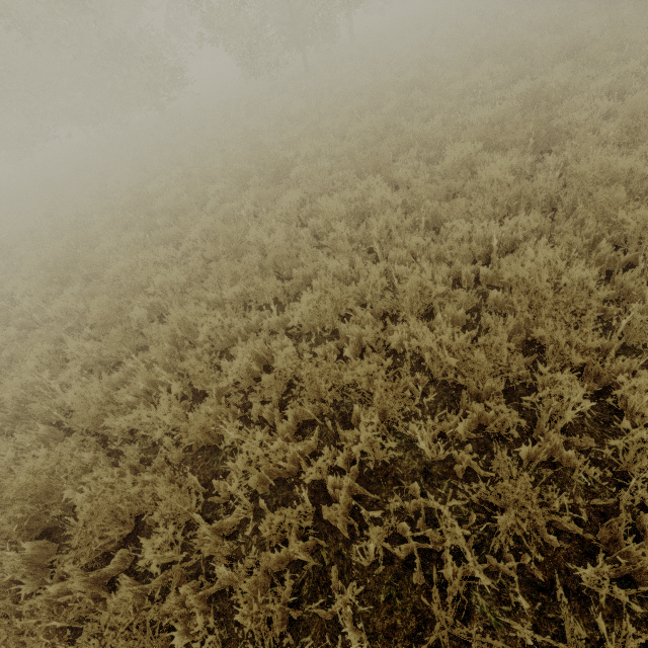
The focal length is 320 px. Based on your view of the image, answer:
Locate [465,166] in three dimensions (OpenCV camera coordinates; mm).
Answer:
(2662, -2967, 6105)

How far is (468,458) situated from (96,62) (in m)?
24.7

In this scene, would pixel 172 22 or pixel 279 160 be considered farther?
pixel 172 22

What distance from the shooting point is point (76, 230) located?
945cm

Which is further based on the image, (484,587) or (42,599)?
(42,599)

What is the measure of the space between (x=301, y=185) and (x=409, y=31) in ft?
58.8

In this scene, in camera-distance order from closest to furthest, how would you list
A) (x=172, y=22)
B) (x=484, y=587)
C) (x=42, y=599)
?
(x=484, y=587) < (x=42, y=599) < (x=172, y=22)

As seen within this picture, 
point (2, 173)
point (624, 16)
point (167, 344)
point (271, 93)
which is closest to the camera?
point (167, 344)

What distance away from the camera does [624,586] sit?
2.14 meters

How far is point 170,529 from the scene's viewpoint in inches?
114

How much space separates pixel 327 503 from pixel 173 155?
14.1 m

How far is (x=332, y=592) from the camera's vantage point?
99.4 inches

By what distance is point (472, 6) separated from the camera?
17.8 metres

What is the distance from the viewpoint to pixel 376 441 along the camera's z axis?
3.12 meters

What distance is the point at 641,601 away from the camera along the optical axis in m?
2.08

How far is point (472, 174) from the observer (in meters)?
6.18

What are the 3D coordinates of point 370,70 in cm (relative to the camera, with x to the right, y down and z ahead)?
(213, -1170, 1495)

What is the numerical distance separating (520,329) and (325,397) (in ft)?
7.31

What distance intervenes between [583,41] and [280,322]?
11.1 meters

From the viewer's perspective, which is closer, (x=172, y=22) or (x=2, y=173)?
(x=172, y=22)

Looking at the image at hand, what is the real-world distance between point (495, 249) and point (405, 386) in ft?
7.75

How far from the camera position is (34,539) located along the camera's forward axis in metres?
3.53

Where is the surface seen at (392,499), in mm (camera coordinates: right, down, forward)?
(591, 1520, 2803)
